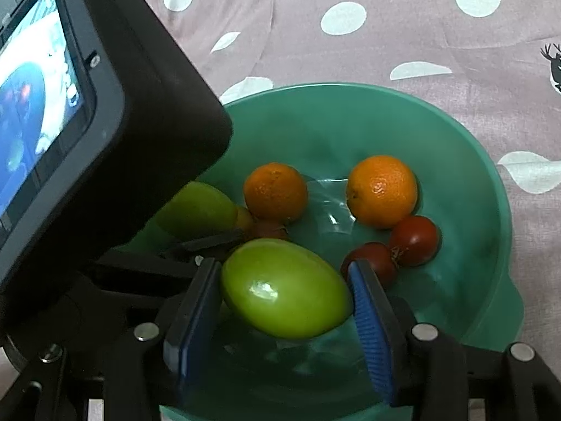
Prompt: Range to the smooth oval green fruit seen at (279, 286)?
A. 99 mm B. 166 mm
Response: A. 99 mm

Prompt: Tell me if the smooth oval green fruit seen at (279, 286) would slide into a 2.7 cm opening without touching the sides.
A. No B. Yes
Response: A. No

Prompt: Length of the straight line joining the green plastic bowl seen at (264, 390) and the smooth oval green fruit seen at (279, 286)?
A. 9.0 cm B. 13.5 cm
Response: A. 9.0 cm

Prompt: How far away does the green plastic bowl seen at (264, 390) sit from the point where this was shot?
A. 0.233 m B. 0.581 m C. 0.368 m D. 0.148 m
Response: D. 0.148 m

